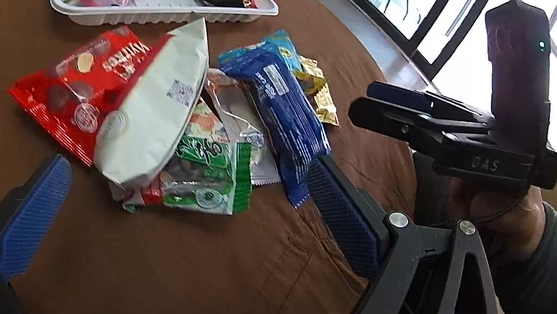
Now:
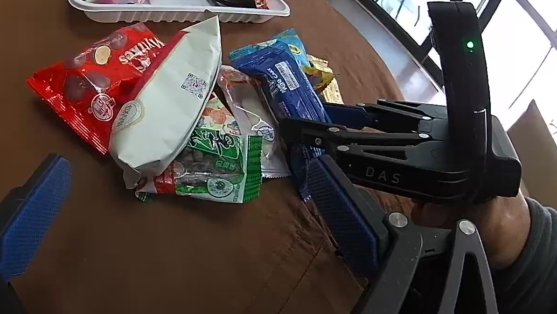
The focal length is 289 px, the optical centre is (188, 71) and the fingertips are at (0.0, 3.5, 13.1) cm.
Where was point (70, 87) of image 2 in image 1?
[52, 96]
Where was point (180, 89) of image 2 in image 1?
[166, 97]
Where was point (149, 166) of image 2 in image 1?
[134, 180]
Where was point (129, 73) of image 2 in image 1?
[113, 81]
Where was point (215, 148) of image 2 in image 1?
[203, 157]
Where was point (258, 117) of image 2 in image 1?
[246, 123]
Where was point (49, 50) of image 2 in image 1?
[32, 55]
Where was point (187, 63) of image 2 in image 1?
[173, 69]
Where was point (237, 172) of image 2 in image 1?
[226, 181]
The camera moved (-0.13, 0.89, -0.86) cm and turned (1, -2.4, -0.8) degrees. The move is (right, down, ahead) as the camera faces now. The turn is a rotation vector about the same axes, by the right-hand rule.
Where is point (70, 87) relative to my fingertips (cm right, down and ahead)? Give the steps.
Same point in image 1: (52, 96)
Lens distortion: too large to triangulate
Depth by eye ≈ 20.8 cm
Right of the camera ≈ -9.1 cm
Down from the camera ≈ 1.2 cm
Offset = (right, down, depth) - fingertips = (-9.1, 1.2, 20.8) - (0.0, 3.5, 13.1) = (-9.1, -2.3, 7.7) cm
Between the fingers? no
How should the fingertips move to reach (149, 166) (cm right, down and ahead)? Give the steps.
Same point in image 1: (134, 180)
Lens distortion: too large to triangulate
Depth by eye ≈ 16.7 cm
Right of the camera ≈ -2.4 cm
Down from the camera ≈ 5.7 cm
Offset = (right, down, depth) - fingertips = (-2.4, 5.7, 16.7) - (0.0, 3.5, 13.1) = (-2.4, 2.2, 3.6) cm
Between the fingers? no
